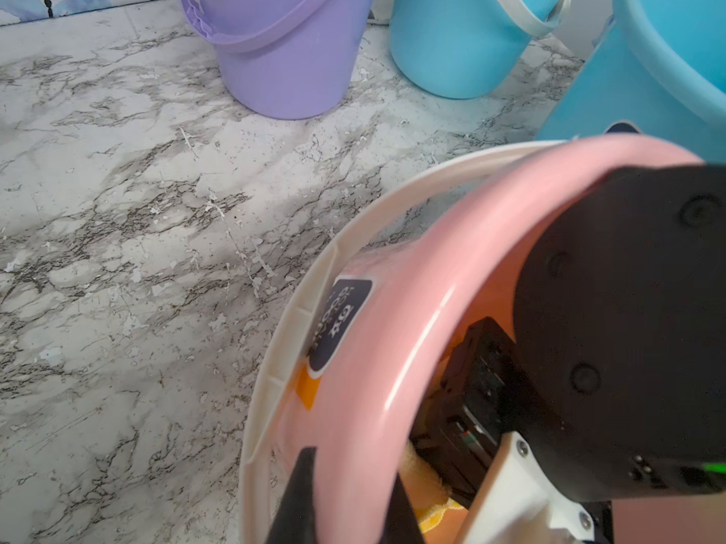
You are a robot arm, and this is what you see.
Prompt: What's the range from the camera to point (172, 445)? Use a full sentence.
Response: The depth of point (172, 445) is 249 mm.

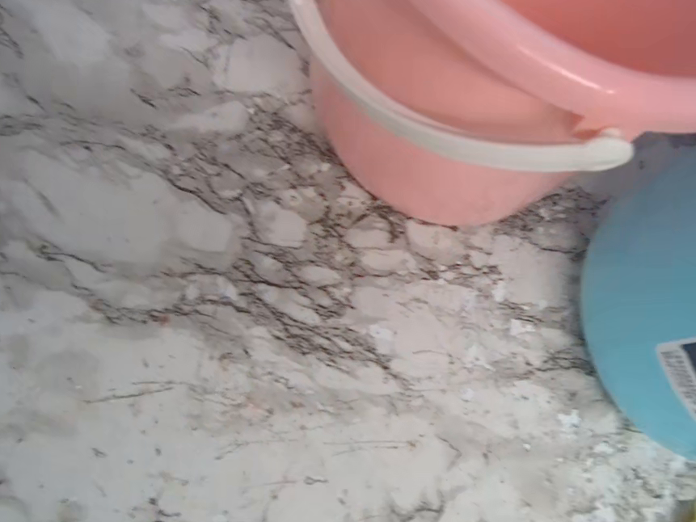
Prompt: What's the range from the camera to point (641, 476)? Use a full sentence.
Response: The depth of point (641, 476) is 318 mm.

